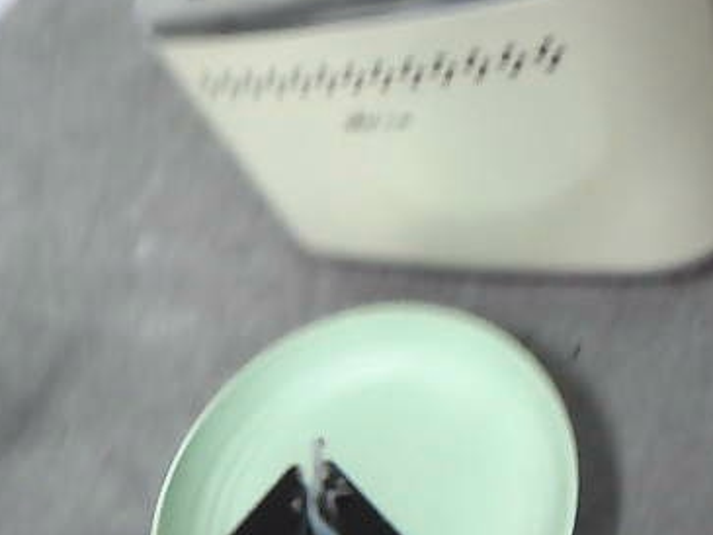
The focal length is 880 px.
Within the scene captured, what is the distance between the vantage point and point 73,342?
0.564m

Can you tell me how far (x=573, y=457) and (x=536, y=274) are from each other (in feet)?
0.350

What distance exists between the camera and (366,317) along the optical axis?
0.444 meters

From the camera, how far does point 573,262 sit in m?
0.406

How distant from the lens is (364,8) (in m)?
0.324

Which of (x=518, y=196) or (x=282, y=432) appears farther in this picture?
(x=282, y=432)

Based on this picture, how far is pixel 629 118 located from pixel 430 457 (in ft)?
0.555

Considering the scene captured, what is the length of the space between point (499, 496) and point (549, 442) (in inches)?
1.27

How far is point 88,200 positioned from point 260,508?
592mm

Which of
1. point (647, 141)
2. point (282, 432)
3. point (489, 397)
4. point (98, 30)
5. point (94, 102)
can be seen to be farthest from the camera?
point (98, 30)

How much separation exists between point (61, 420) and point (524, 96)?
0.342 m

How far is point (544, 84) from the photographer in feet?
1.060

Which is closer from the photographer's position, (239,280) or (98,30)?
(239,280)

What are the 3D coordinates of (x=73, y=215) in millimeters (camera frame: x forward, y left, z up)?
(661, 214, 39)

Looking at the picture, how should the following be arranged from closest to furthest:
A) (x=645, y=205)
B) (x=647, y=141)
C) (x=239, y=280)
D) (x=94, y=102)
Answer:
(x=647, y=141) < (x=645, y=205) < (x=239, y=280) < (x=94, y=102)

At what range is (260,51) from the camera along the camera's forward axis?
1.188ft

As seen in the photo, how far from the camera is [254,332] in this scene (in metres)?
0.501

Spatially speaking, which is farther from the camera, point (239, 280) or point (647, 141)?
point (239, 280)

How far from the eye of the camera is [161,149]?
26.32 inches

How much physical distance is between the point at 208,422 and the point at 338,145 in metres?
0.154

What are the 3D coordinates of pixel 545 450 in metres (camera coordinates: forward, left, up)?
(0.369, -0.079, -0.077)

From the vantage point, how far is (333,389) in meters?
0.443

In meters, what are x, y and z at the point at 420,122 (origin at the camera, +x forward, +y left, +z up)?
(0.362, -0.026, 0.059)
